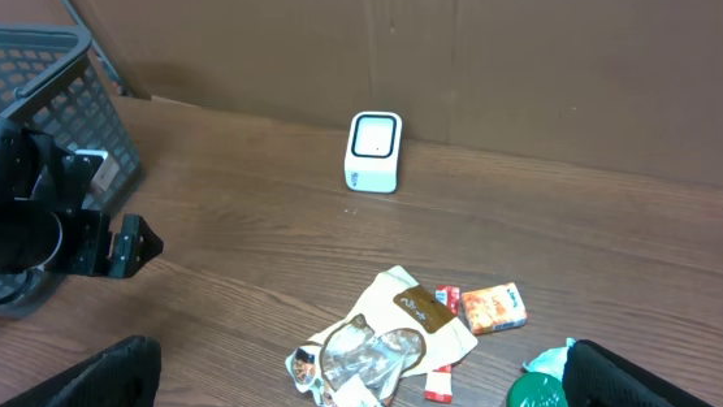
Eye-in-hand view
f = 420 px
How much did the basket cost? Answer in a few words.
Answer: Can't tell from the photo
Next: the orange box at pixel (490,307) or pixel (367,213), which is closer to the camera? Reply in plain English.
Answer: The orange box at pixel (490,307) is the nearer one.
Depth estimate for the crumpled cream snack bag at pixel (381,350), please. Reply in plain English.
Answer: 54.0 centimetres, roughly.
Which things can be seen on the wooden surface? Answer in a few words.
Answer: Basket, device, wrappers or packets, green round item, robot arm
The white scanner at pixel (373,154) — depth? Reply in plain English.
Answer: About 71.4 centimetres.
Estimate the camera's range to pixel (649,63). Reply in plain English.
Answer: Estimated at 55.9 centimetres.
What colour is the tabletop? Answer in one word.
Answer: Brown
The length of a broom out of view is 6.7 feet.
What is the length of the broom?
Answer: The broom is 6.7 feet long.
